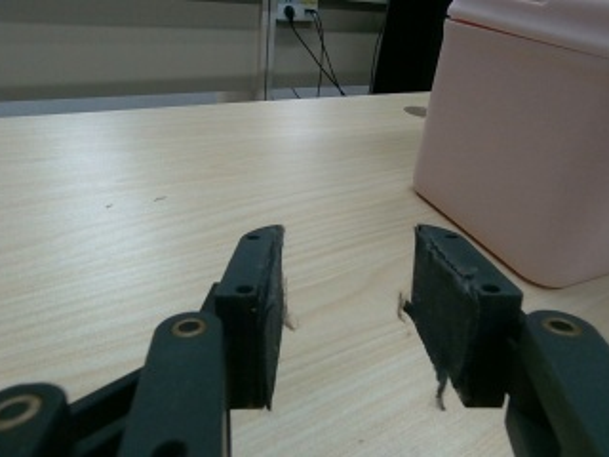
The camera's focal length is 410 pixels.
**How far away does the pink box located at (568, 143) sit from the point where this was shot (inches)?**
Approximately 8.3 inches.

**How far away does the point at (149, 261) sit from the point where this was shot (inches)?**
Approximately 9.3 inches.

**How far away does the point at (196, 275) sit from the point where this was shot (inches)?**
Approximately 9.0 inches.

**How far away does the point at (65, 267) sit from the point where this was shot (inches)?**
Approximately 8.8 inches.

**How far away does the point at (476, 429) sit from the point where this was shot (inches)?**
Approximately 6.5 inches.

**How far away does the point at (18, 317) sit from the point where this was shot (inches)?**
Approximately 7.6 inches.

